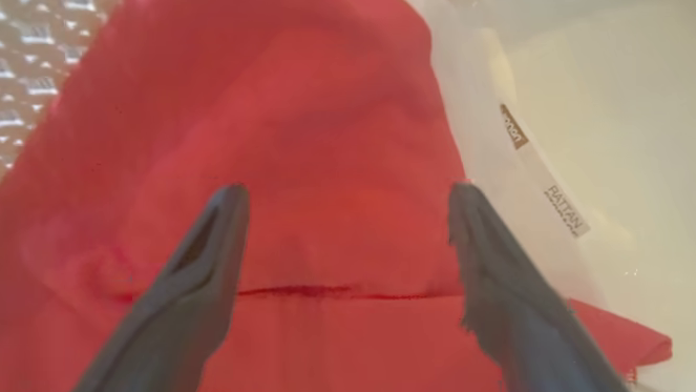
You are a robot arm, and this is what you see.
I want to know how far the point at 259,248 is from the red clothing near 285,121. [millimeters]

41 mm

what is distance between the point at 527,137 and the point at 225,65
[millimeters]

107 mm

How far away does the point at 491,11 sit from the point where this was shot? [millimeters]

173 mm

Range to the red clothing near 285,121? [millimeters]

154 mm

Can you tell how far the point at 527,137 is from the camera? [millimeters]

182 mm

